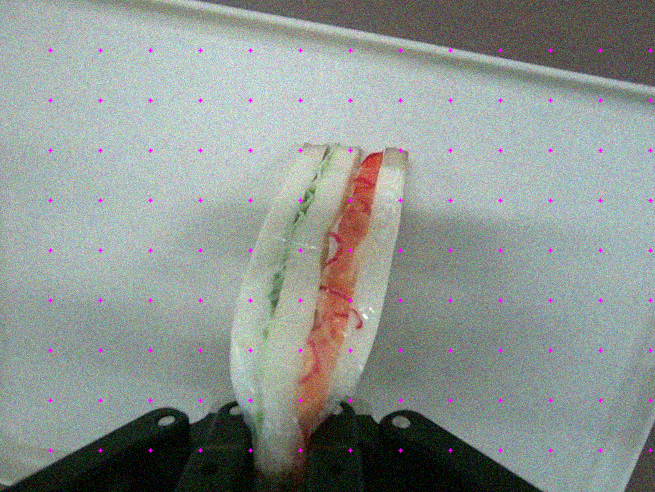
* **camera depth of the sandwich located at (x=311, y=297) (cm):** 12.1
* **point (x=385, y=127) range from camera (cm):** 18.7
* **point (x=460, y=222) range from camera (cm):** 19.8
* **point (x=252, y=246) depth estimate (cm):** 20.2
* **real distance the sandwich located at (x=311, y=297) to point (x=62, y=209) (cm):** 15.4
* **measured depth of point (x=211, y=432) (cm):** 10.7
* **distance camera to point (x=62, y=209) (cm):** 19.8
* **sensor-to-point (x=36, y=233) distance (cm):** 20.1
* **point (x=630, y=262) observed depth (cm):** 20.2
